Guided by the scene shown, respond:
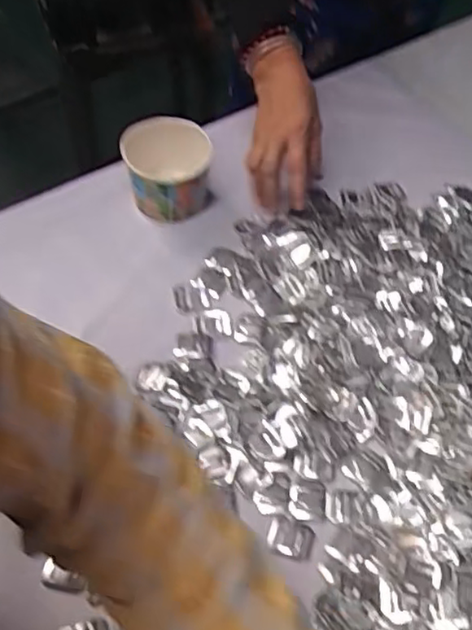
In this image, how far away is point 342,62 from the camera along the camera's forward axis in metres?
0.89

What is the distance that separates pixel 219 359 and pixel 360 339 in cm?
13.4

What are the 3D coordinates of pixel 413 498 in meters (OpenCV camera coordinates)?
(0.151, 0.156, 0.539)

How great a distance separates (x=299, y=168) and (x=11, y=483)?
0.47 m

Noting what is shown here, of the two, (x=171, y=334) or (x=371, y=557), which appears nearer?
(x=371, y=557)

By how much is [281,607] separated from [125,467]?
0.12 meters

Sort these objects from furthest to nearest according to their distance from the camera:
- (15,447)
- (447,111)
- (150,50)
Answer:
(150,50) → (447,111) → (15,447)

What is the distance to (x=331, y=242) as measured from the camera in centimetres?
68.8

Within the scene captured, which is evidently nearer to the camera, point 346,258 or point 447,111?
point 346,258

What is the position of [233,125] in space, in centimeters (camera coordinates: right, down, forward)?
(-0.2, -23.5, 81.5)

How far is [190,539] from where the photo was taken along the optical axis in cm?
35.2

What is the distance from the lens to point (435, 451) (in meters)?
0.56

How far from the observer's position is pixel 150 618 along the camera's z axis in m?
0.35

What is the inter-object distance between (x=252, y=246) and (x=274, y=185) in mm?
68

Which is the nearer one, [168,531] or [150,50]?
[168,531]

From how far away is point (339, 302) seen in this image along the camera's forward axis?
641 millimetres

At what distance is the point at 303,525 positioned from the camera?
533mm

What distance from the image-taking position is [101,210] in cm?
71.3

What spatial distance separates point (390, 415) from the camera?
57.9cm

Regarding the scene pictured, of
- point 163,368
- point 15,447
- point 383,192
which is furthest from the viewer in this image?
point 383,192

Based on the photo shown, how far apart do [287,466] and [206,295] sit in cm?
19.8

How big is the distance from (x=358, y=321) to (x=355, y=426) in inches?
4.24

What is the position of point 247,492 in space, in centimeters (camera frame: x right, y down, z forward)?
(1.0, 15.1, 54.5)
